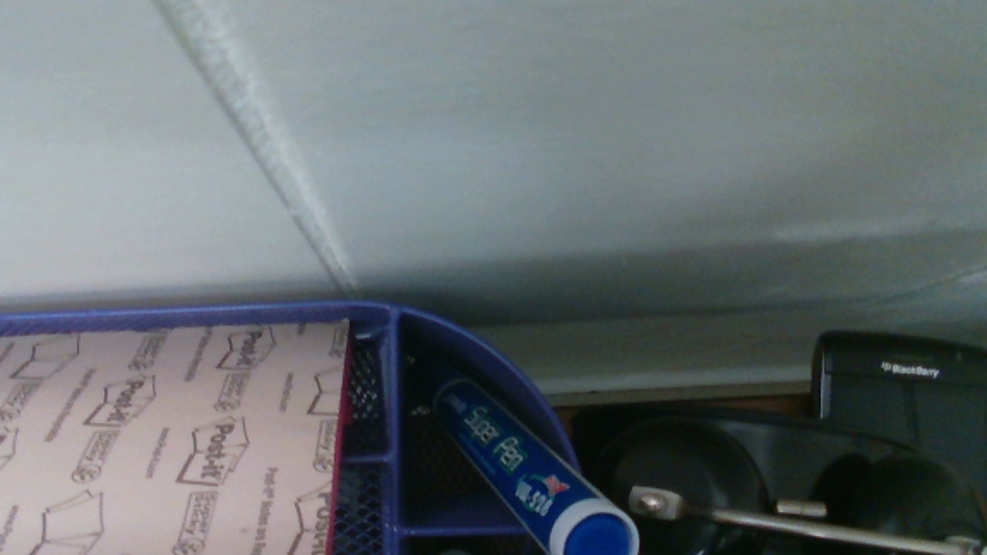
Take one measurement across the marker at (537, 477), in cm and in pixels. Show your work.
Physical size ≈ 1.6 cm
Opposite edges: (509, 506), (559, 456)
Apparent size = sqrt((559 - 509)^2 + (506 - 456)^2) = 71 px
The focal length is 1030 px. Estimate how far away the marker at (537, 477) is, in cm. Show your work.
Distance = focal length * physical size / apparent size = 1030 * 1.6 / 71 = 23.2 cm
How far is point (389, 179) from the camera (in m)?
0.162
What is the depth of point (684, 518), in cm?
23.4
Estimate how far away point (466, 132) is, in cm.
14.1
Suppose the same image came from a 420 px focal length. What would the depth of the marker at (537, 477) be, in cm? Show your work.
Distance = focal length * physical size / apparent size = 420 * 1.6 / 71 = 9.5 cm
